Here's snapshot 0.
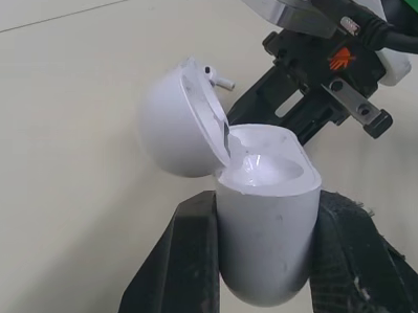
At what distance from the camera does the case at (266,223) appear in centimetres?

7.5 cm

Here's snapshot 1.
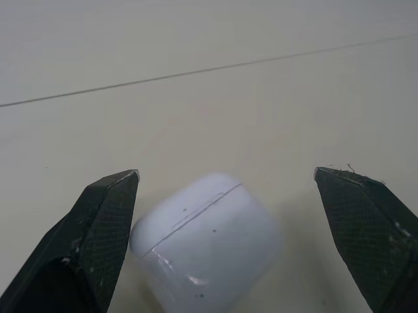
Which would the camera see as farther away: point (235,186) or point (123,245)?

point (235,186)

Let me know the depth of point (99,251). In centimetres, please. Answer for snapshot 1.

6.5 cm

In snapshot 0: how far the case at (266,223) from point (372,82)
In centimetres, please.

15.0 cm

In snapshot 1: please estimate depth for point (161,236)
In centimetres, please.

8.7 cm

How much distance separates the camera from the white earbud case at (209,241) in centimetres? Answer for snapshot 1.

8.7 cm

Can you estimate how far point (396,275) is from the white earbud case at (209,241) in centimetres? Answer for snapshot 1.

5.2 cm

